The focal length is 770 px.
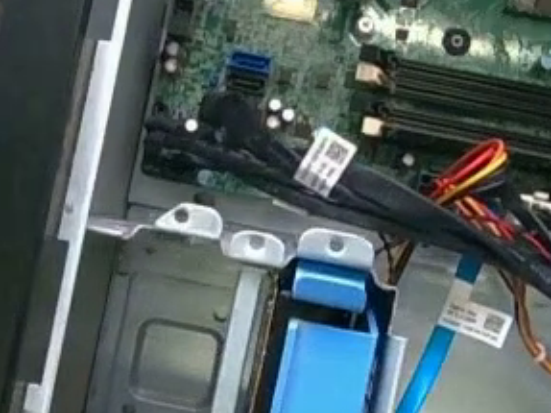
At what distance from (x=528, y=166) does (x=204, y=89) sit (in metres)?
0.136

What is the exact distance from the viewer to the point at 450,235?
25.1cm

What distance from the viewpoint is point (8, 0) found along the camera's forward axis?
0.161 m

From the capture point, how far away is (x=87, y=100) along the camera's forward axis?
0.550ft

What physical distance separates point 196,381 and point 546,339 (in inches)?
5.96

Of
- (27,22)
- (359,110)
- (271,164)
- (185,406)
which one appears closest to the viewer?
(27,22)

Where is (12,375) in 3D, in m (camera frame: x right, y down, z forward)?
(-0.056, 0.036, 0.162)

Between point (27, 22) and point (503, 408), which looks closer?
point (27, 22)

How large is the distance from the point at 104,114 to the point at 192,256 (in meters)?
0.168

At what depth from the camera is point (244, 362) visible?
0.181 m

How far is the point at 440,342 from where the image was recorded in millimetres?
275

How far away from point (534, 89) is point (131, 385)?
210 mm

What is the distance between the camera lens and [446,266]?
13.04 inches

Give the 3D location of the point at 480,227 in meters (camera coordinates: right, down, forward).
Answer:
(0.073, 0.008, 0.270)

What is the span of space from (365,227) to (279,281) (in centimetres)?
7.8

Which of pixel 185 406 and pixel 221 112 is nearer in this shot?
pixel 221 112

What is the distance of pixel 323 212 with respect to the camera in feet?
0.841

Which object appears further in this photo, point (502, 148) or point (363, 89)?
point (363, 89)

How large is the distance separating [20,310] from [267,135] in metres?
0.118

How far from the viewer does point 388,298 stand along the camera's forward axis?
186mm

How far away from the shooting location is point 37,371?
165 mm

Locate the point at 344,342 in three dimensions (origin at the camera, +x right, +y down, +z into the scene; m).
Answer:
(0.016, 0.032, 0.176)

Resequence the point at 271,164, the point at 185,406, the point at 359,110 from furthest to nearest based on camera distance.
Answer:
1. the point at 185,406
2. the point at 359,110
3. the point at 271,164
